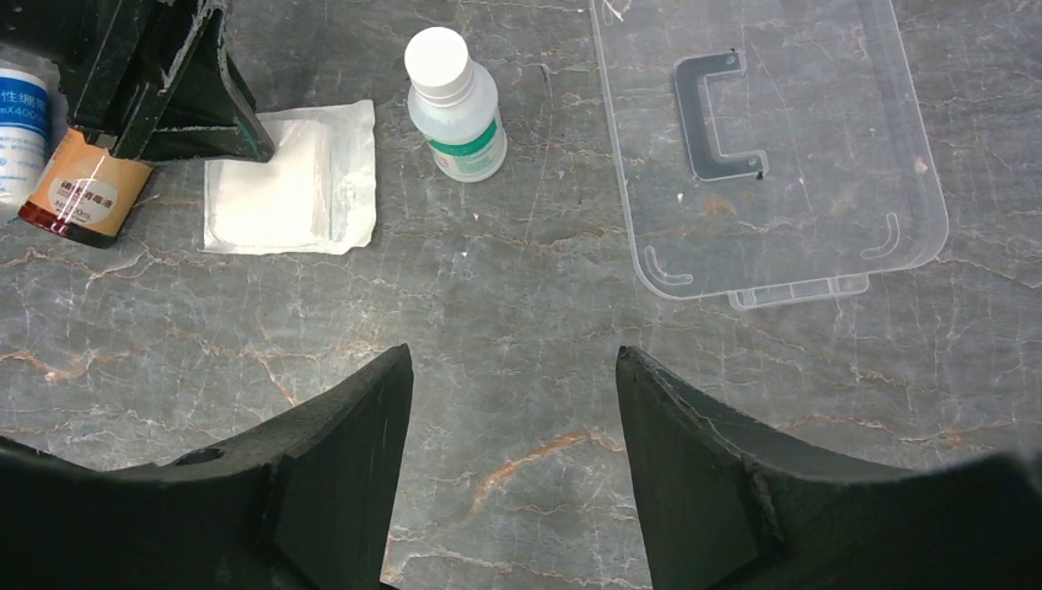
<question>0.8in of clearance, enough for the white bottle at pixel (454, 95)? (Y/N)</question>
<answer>N</answer>
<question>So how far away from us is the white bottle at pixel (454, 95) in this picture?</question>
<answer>Approx. 241mm</answer>
